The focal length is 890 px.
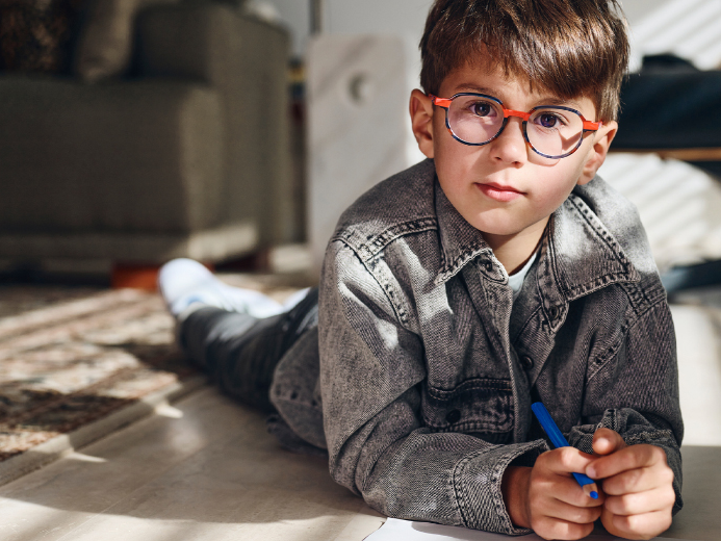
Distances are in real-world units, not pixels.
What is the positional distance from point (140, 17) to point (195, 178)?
0.42m

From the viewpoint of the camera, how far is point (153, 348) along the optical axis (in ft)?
4.52

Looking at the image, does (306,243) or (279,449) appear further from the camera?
(306,243)

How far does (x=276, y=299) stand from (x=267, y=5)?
4.69ft

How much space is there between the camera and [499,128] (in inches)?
26.8

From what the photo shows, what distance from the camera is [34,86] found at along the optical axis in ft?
6.39

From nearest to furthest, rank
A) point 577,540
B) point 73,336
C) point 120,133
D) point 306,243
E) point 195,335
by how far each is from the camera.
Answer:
point 577,540 → point 195,335 → point 73,336 → point 120,133 → point 306,243

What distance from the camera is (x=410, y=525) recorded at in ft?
2.23

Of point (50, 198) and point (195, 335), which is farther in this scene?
point (50, 198)

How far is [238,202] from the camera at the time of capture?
2.18 metres

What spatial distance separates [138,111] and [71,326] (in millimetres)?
559

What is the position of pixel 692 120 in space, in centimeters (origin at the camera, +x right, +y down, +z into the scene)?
(57, -26, 151)

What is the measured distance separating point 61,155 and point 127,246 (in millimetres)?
247

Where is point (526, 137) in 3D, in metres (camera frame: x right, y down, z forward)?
(0.13, -0.10, 0.68)

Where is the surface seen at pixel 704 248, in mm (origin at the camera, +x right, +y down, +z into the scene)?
(1022, -67, 2650)

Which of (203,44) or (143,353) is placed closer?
(143,353)

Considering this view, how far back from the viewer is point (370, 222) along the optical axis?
0.75 metres

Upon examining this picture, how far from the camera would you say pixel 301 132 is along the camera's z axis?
308cm

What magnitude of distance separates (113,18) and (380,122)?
659 mm

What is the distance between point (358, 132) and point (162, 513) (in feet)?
4.78

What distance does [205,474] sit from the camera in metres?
0.83

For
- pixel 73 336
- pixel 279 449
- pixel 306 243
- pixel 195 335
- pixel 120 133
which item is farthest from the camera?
pixel 306 243

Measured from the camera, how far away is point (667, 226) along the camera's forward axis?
2.86 metres
